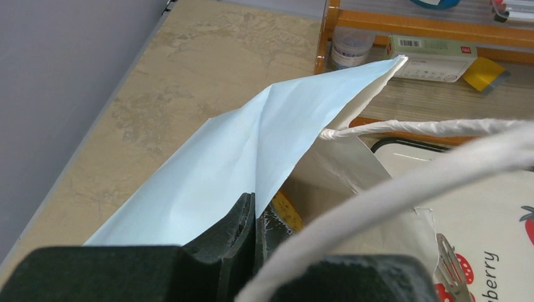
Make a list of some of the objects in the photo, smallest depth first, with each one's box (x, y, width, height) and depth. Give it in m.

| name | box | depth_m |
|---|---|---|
| wooden rack | [314, 0, 220, 145] | 0.265 |
| silver fork | [436, 233, 37, 69] | 0.320 |
| white strawberry tray | [375, 141, 159, 161] | 0.342 |
| green white box | [385, 35, 92, 47] | 0.376 |
| clear plastic container | [331, 26, 44, 43] | 0.381 |
| yellow sponge | [462, 57, 48, 37] | 0.395 |

